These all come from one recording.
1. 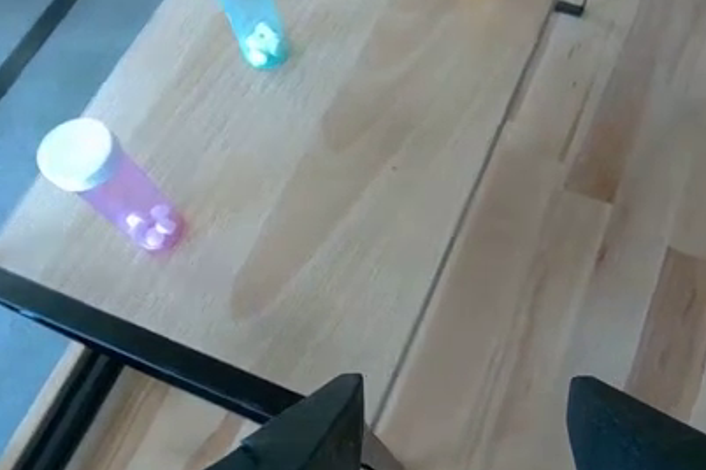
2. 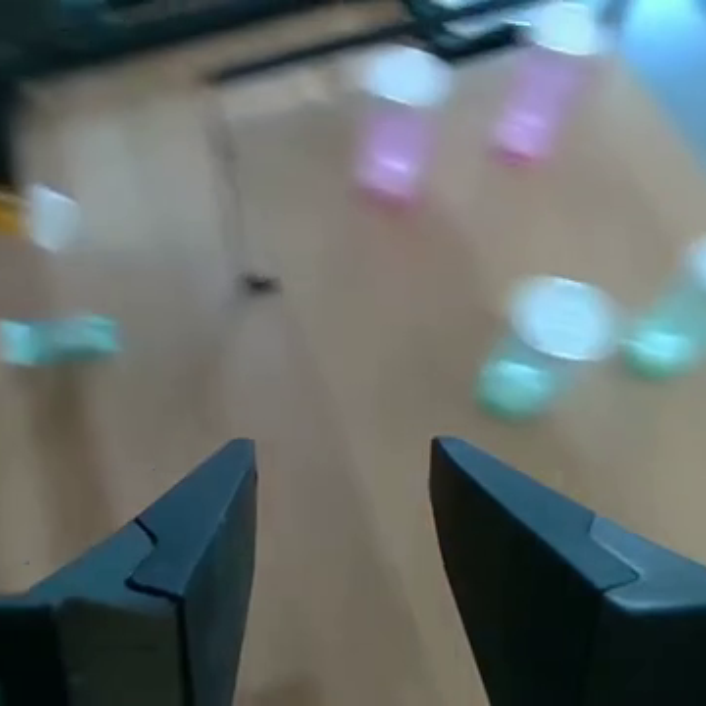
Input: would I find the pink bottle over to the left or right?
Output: right
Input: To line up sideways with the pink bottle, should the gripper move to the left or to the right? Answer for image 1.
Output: left
